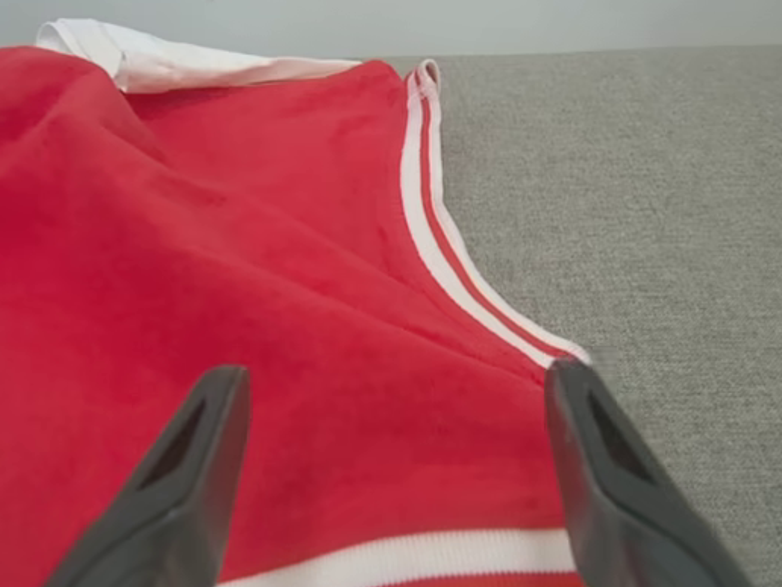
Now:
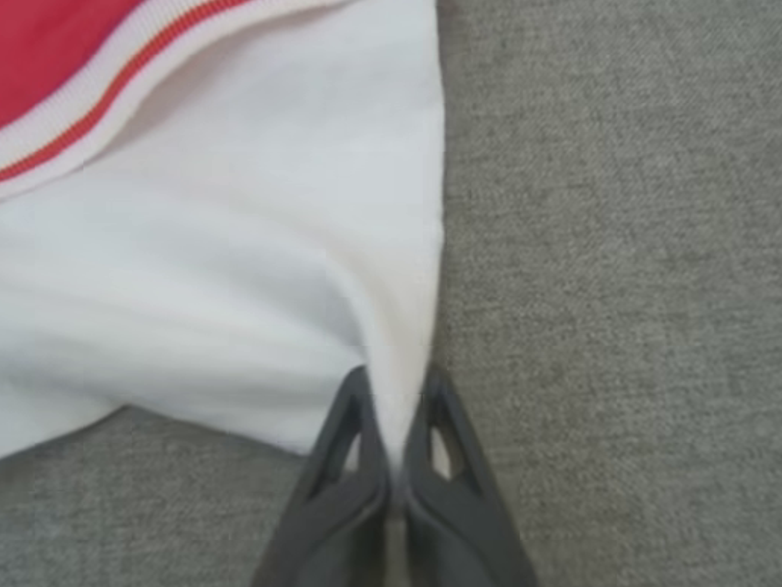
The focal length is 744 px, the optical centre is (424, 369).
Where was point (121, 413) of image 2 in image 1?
out of view
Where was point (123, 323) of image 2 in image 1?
out of view
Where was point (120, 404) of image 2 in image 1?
out of view
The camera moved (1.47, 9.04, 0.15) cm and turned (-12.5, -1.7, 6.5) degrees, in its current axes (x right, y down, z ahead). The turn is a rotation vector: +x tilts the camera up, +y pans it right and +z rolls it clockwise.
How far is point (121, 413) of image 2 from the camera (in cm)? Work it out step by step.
Match in image 1: out of view, so can't triangulate
Depth by eye ~ 12.0 cm
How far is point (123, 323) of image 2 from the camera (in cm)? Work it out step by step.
Match in image 1: out of view, so can't triangulate
Depth by eye ~ 11.8 cm
